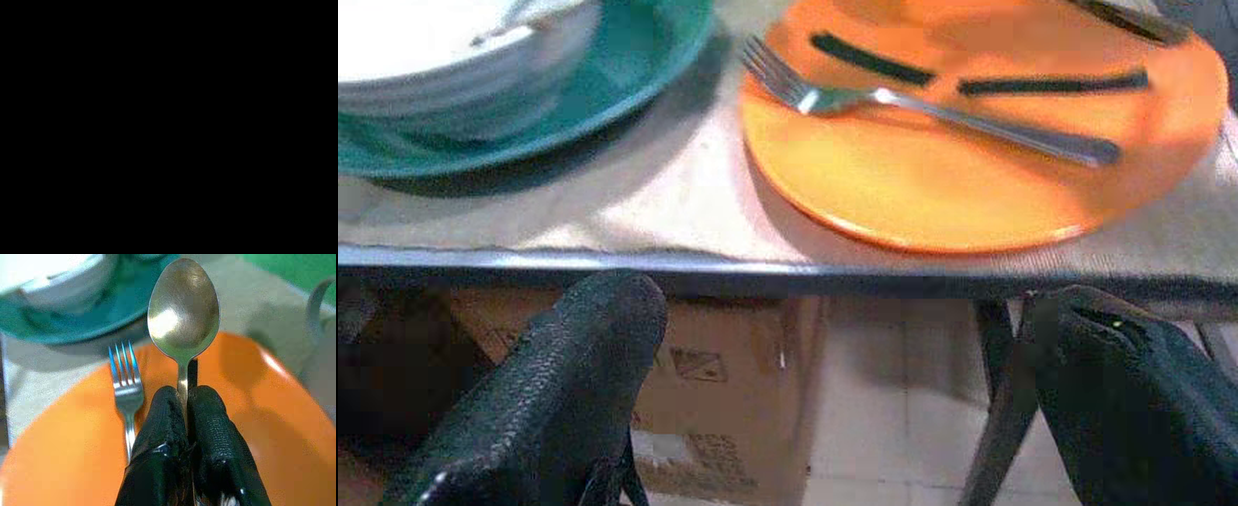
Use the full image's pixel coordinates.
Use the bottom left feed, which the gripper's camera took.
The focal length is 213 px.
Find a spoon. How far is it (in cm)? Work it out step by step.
Position in the image: (183, 312)
Edge pixels: (147, 322), (209, 345)
Size in pixels = sqrt((209 - 147)^2 + (345 - 322)^2) = 66 px
True size ≈ 3.9 cm
Depth = focal length * true size / size in pixels = 213 * 3.9 / 66 = 12.6 cm
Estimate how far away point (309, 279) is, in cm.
21.6
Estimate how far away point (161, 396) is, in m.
0.08
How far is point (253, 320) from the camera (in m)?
0.23
